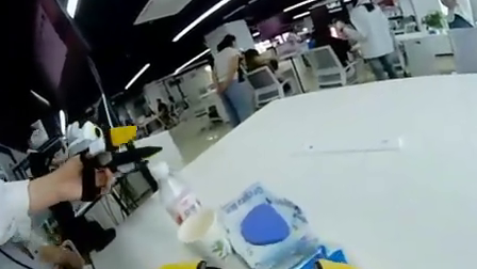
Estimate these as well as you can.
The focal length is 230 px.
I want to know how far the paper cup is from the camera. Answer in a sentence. From where the picture was taken, the paper cup is about 33.0 centimetres away.
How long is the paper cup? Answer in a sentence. From one end to the other, the paper cup is roughly 8.8 centimetres.
